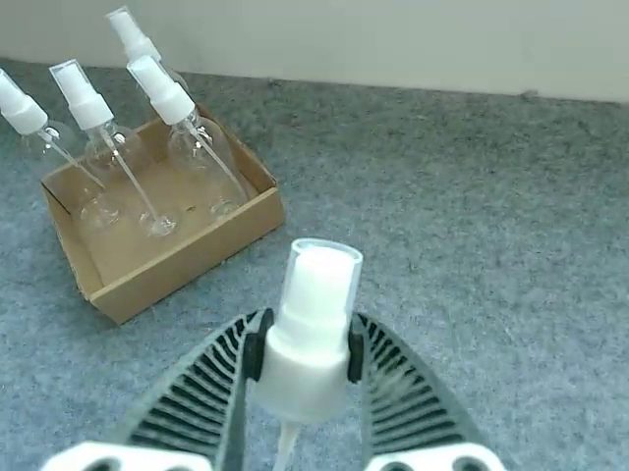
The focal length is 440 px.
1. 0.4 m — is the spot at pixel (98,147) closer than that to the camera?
Yes.
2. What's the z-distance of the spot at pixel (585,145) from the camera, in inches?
14.4
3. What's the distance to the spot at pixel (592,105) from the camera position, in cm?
39.4
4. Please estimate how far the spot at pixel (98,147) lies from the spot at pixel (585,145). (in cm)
37.5
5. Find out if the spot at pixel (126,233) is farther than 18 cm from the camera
Yes.
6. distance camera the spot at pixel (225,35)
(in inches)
18.0
